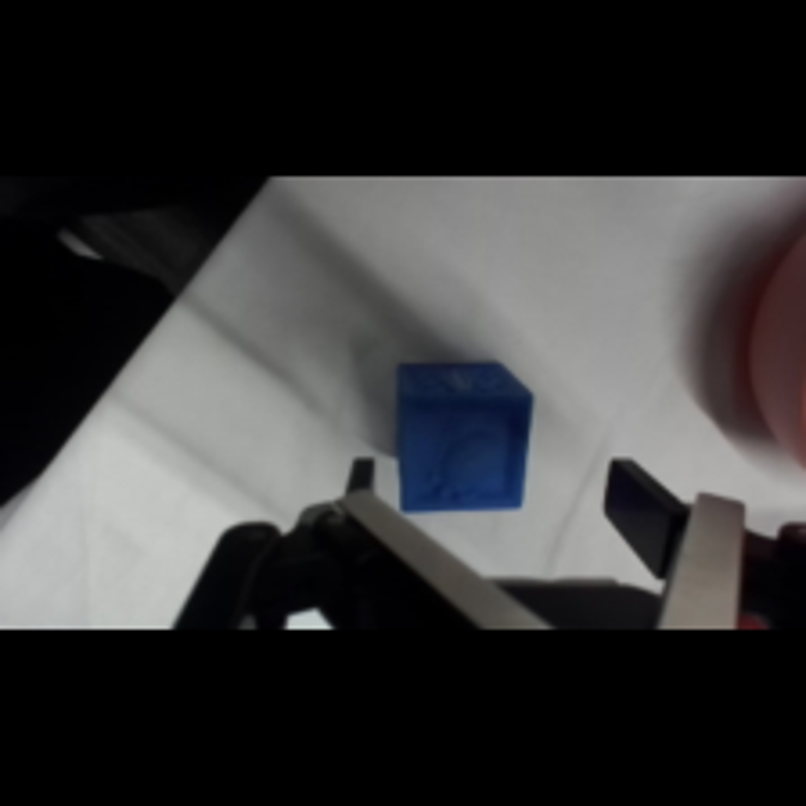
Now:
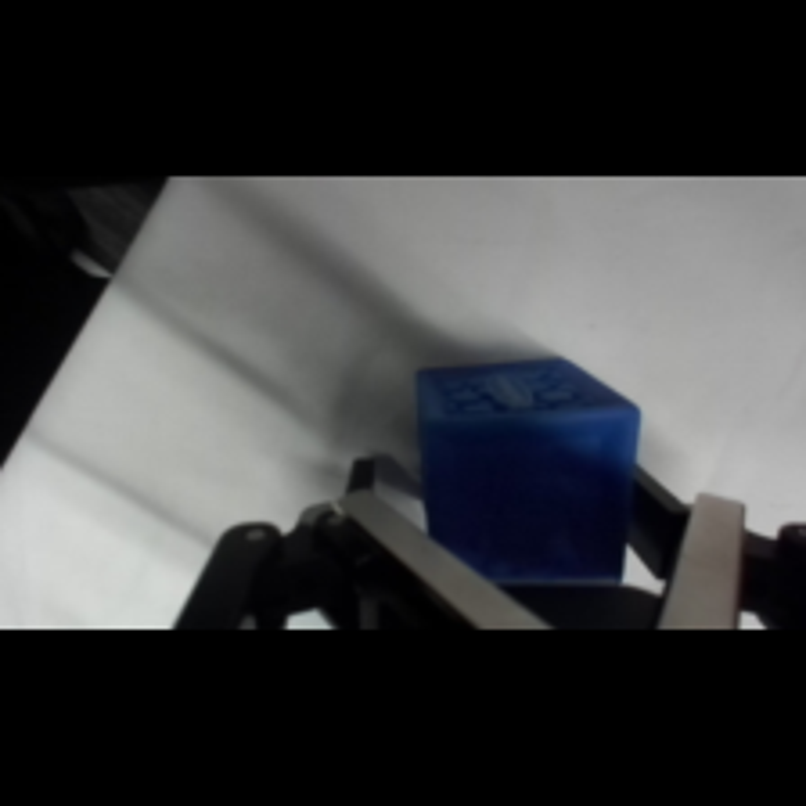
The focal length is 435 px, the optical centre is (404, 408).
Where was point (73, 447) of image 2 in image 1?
[143, 405]
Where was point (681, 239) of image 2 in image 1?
[573, 289]
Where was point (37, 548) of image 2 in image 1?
[104, 480]
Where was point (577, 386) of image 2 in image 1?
[498, 380]
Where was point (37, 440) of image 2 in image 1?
[117, 398]
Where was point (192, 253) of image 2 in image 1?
[247, 274]
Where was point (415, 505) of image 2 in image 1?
[391, 463]
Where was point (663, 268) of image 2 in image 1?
[562, 307]
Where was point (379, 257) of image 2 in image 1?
[376, 286]
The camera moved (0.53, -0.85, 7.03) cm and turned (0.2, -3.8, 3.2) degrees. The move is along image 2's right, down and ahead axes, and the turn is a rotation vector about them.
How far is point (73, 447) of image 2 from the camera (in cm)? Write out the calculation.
Match in image 1: (143, 405)
Lens distortion: small
Corrected for the turn = (143, 405) rotated by (-0.2, 3.8, -3.2) degrees = (181, 420)
Disparity in x = 181 − 73 = 108 px
Pixels from centre = 181 − 404 = -223 px
Depth = (focal length × move right − pixels from centre × move ahead) / disparity = (435 × 0.53 − (-223) × 7.03) / 108 = (230.55 − (-1567.69)) / 108 = 1798.24 / 108 = 16.7 cm
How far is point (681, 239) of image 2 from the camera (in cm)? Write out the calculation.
Match in image 1: (573, 289)
Lens distortion: small
Corrected for the turn = (573, 289) rotated by (-0.2, 3.8, -3.2) degrees = (600, 277)
Disparity in x = 600 − 681 = -81 px
Pixels from centre = 600 − 404 = 196 px
Depth = (focal length × move right − pixels from centre × move ahead) / disparity = (435 × 0.53 − 196 × 7.03) / (-81) = (230.55 − 1377.88) / (-81) = -1147.33 / (-81) = 14.2 cm
